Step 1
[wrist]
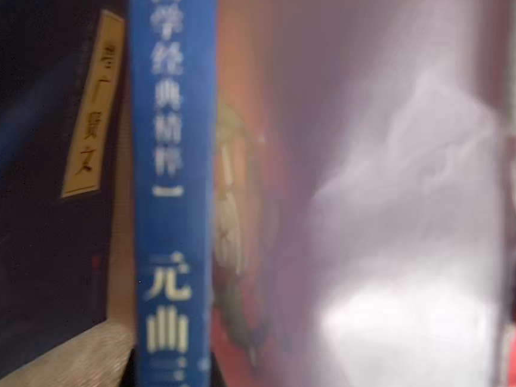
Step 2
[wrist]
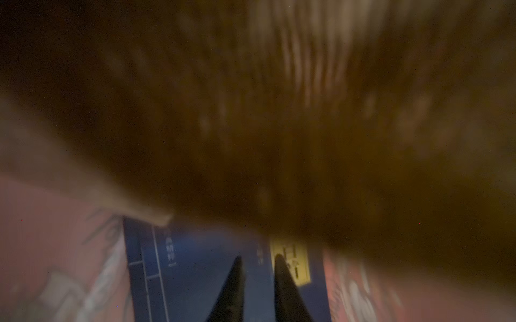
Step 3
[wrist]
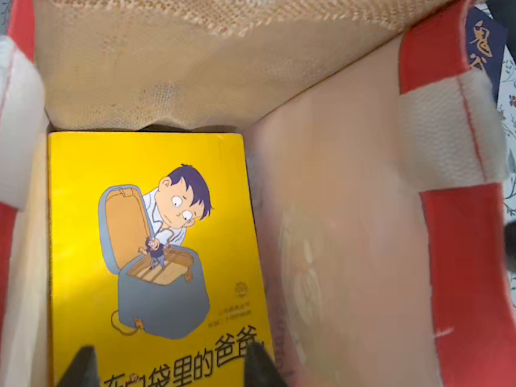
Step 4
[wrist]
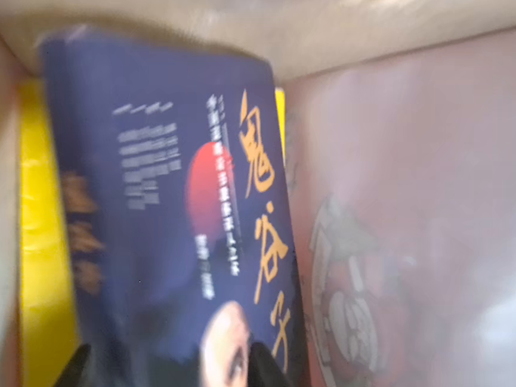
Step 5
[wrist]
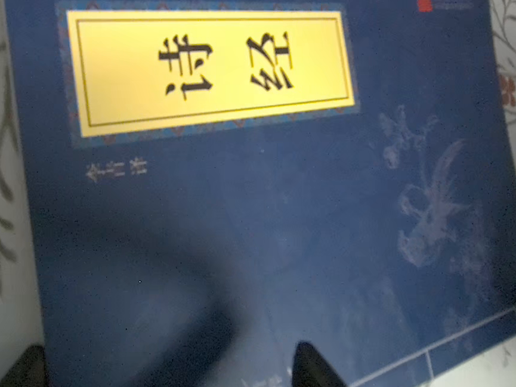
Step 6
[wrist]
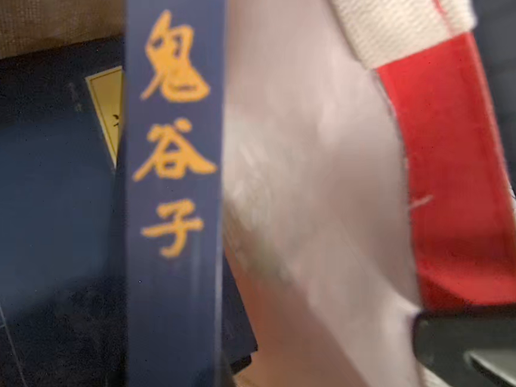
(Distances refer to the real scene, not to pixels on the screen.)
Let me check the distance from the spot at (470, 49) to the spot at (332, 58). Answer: 3.9 cm
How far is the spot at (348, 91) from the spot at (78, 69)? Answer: 13.3 cm
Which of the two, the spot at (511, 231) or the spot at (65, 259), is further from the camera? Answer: the spot at (65, 259)
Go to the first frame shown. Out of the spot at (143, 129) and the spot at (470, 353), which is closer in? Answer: the spot at (143, 129)
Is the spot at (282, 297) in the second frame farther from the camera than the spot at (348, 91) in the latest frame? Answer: no
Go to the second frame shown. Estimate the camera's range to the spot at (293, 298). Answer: 6.5 cm
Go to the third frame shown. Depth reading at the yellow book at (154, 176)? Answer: 24.5 cm
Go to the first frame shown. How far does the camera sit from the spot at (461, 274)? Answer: 8.2 cm
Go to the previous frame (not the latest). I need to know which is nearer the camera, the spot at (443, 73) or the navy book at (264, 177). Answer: the navy book at (264, 177)
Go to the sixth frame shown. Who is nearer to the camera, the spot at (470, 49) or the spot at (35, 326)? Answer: the spot at (470, 49)
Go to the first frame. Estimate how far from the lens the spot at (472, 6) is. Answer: 6.8 cm
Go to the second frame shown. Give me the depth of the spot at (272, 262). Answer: 15.5 cm
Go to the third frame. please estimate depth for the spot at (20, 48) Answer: 10.1 cm
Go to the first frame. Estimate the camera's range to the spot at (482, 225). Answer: 7.9 cm
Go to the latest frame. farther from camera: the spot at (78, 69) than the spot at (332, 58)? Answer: yes
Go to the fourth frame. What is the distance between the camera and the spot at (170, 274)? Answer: 11.3 cm
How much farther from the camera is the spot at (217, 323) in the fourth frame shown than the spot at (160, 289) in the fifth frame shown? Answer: 3.4 cm
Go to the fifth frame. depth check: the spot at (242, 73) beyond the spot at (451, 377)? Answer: no
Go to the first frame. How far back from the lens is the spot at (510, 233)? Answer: 7.7 cm
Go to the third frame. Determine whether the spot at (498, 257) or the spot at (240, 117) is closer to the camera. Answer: the spot at (498, 257)
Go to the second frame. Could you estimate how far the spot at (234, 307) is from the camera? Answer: 6.4 cm
